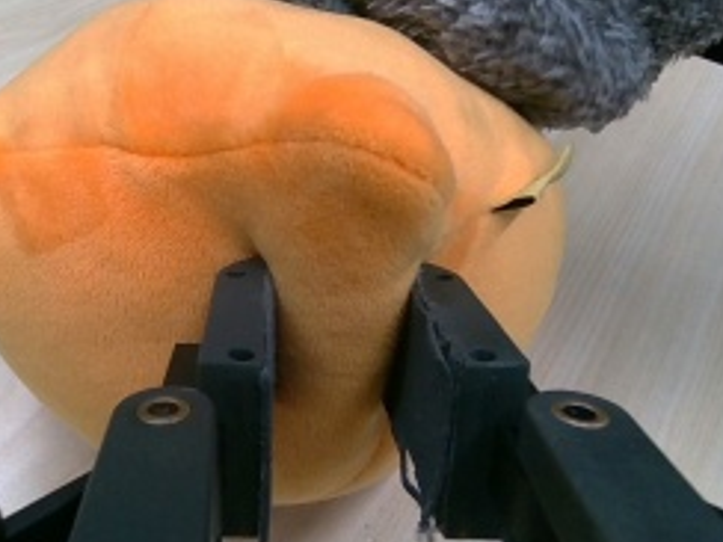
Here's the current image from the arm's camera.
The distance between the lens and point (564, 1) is 14.8 cm.
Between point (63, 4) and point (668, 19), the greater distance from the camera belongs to point (63, 4).
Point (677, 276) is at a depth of 25.3 cm.
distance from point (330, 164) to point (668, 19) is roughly 11.5 cm
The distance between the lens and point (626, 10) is 15.5 cm.
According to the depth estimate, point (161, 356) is 9.8 cm from the camera.
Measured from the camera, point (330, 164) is 8.3 cm away.
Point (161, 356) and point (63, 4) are 29.7 cm apart.
